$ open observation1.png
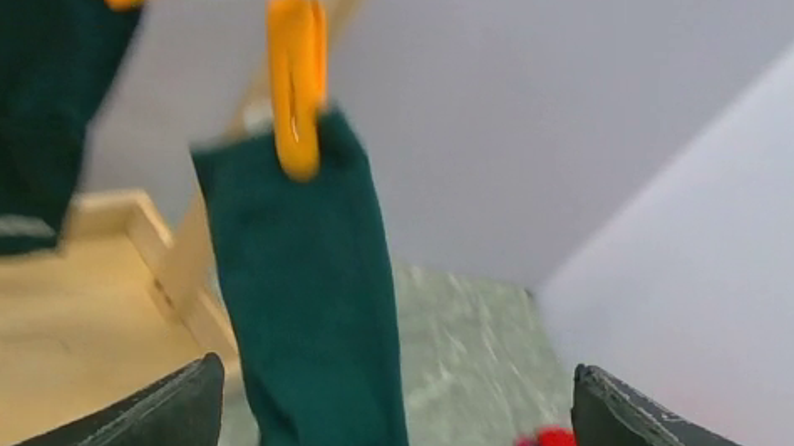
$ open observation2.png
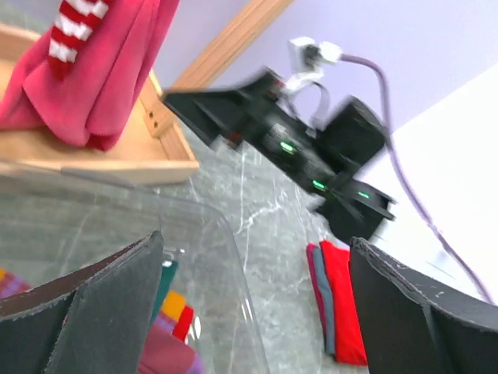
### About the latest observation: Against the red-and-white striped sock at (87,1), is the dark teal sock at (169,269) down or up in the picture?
down

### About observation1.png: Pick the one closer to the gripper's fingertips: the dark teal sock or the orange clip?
orange clip

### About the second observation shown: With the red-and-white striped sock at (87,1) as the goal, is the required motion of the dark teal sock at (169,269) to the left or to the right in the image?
left

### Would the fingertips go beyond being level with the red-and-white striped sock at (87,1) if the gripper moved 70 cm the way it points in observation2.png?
Yes.

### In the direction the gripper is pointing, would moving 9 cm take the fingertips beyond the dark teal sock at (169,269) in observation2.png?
No.

